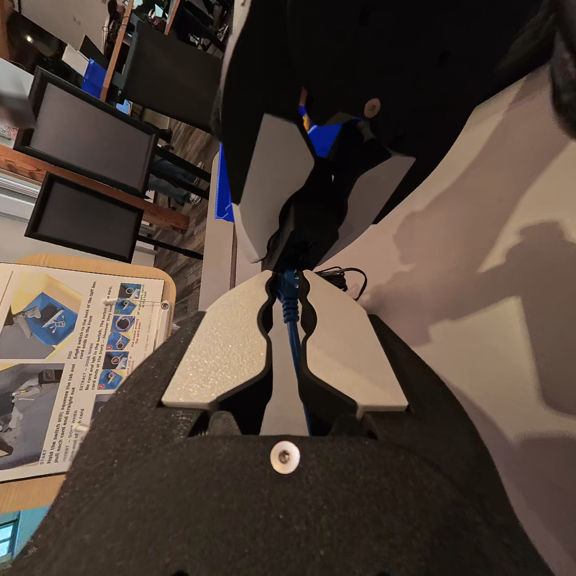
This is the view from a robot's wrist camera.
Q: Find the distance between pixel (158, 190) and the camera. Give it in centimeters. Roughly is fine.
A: 311 centimeters
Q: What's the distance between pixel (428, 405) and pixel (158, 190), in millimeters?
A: 3722 millimeters
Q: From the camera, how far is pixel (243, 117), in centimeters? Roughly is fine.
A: 8 centimeters
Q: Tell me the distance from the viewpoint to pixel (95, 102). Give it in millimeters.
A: 745 millimeters
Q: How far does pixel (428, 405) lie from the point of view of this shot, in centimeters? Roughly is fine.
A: 6 centimeters
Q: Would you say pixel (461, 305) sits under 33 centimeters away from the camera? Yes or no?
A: yes
